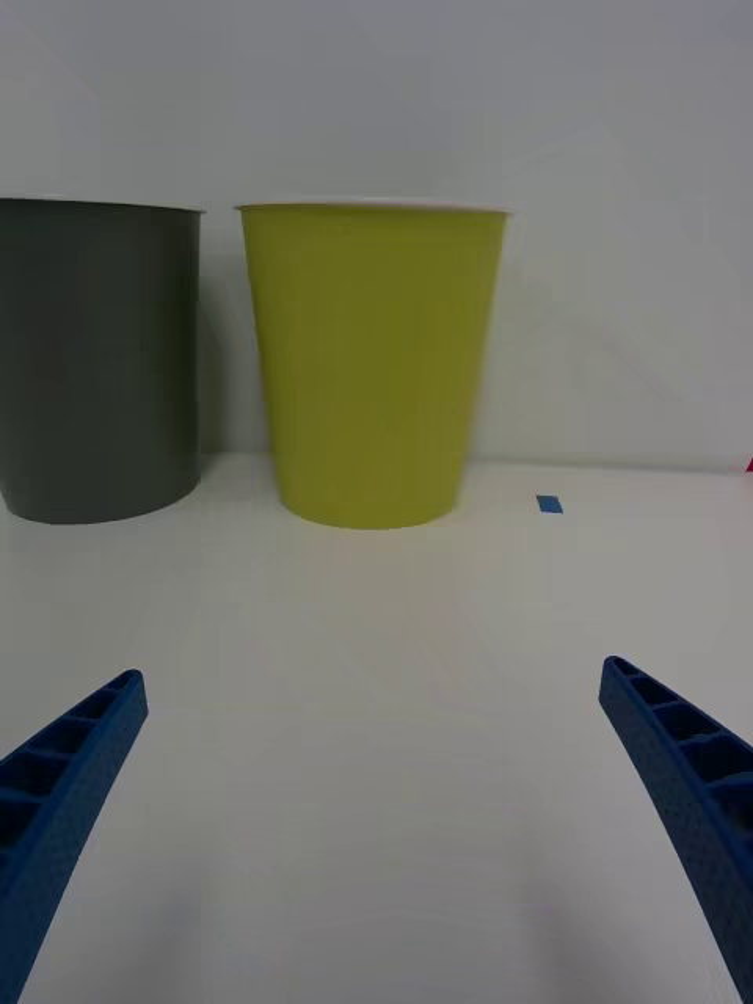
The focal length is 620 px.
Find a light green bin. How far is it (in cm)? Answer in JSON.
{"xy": [378, 360], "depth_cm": 41.9}
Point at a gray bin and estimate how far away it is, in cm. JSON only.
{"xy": [99, 360], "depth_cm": 42.5}
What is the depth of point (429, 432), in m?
0.46
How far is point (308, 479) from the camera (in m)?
0.48
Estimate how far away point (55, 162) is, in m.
0.53
